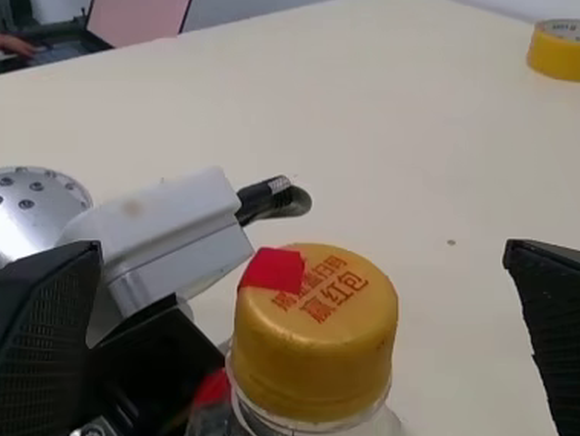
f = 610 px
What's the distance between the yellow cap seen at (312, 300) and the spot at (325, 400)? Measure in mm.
16

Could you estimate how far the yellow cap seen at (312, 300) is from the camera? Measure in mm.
101

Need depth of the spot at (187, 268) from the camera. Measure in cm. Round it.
14

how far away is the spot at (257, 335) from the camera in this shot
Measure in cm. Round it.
10

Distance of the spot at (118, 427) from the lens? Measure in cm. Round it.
17

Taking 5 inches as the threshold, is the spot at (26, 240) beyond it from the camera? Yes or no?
yes

